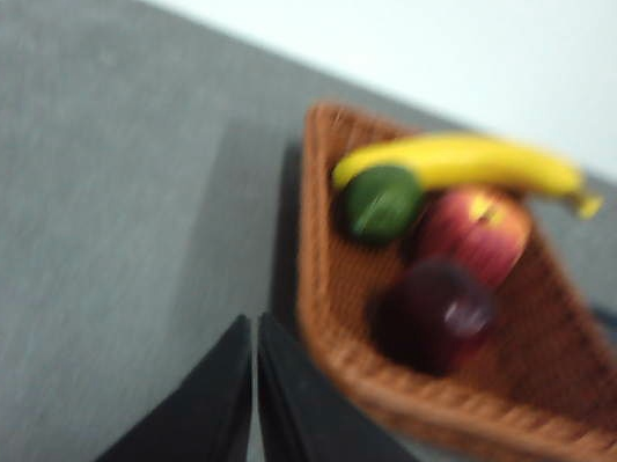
Q1. In the camera image, which side of the hand is the red apple at (476, 226) on: right or left?
1. right
2. left
A1. 1.

Q2. Up or down in the image: which way must the green fruit at (381, 199) move to reach the wicker basket at (533, 398)?
1. down
2. up
A2. 1.

Q3. Moving the banana at (443, 161) toward the wicker basket at (533, 398): up or down, as seen in the picture?
1. up
2. down
A3. 2.

Q4. Which horizontal direction in the frame leads the red apple at (476, 226) to the green fruit at (381, 199)?
1. left
2. right
A4. 1.

